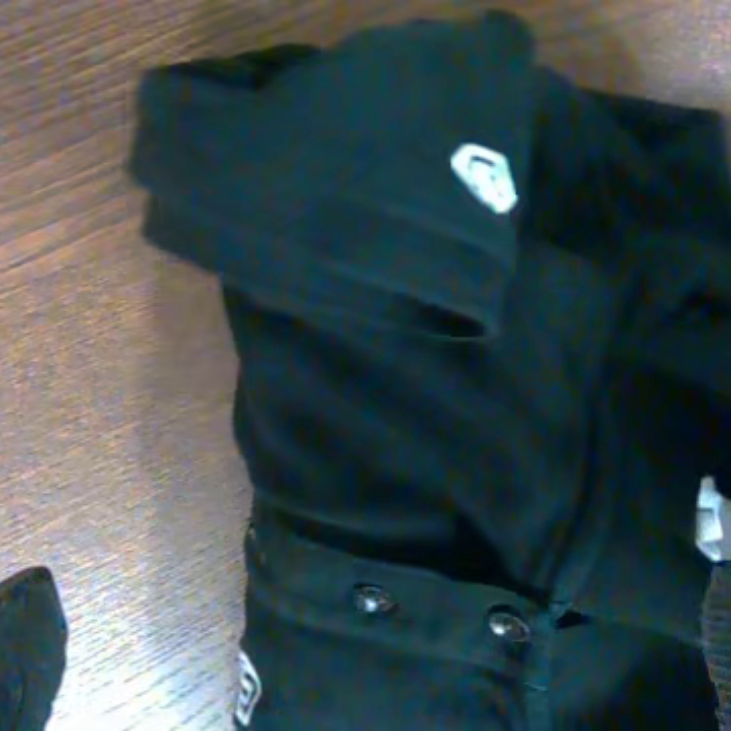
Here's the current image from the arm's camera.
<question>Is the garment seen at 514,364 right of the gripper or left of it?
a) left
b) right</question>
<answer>b</answer>
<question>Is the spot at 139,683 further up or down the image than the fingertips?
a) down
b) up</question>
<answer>a</answer>
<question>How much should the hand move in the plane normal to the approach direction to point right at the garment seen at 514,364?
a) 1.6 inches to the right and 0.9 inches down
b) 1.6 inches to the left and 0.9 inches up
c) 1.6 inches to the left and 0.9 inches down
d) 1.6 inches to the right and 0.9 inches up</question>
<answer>a</answer>
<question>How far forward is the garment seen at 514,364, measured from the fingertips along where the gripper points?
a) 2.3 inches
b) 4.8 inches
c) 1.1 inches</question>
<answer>b</answer>
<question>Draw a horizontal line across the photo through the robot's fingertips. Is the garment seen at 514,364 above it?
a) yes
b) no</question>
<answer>a</answer>
